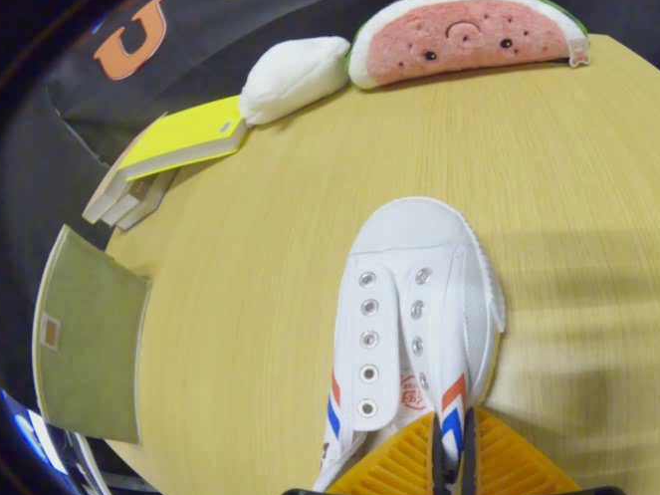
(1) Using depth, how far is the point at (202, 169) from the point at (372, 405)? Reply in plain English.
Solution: The point at (372, 405) lies at a distance from the point at (202, 169) of about 545 millimetres.
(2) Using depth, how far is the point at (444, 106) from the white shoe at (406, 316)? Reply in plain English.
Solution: The white shoe at (406, 316) lies at a distance from the point at (444, 106) of about 266 millimetres.
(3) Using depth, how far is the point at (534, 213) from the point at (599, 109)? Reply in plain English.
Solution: The point at (599, 109) lies at a distance from the point at (534, 213) of about 164 millimetres.
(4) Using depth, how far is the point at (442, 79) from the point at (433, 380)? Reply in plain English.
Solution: The point at (433, 380) lies at a distance from the point at (442, 79) of about 383 millimetres.
